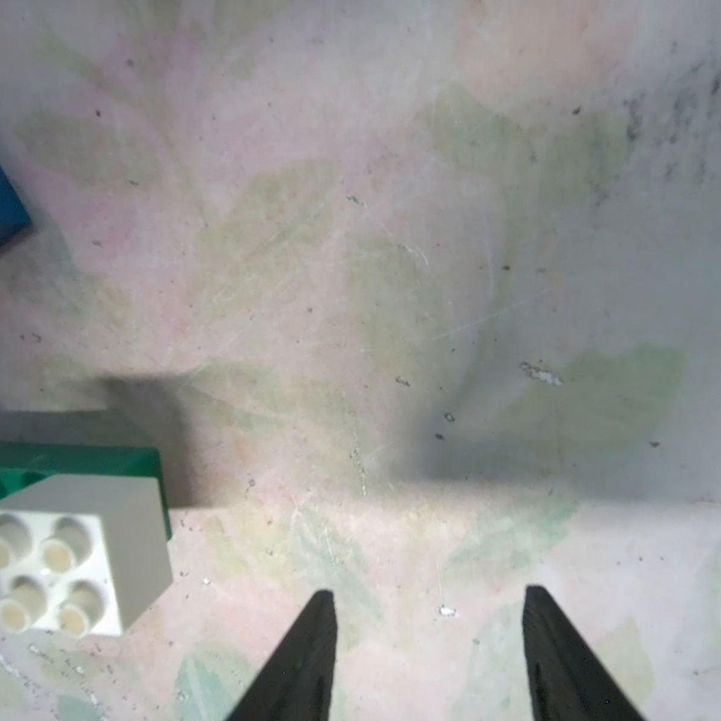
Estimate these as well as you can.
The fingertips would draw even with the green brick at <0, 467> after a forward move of 28 millimetres.
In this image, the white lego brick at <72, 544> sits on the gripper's left.
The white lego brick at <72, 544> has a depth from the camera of 94 millimetres.
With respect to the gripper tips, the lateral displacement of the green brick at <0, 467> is 121 millimetres left.
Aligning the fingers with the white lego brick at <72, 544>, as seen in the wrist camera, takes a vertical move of 12 millimetres up.
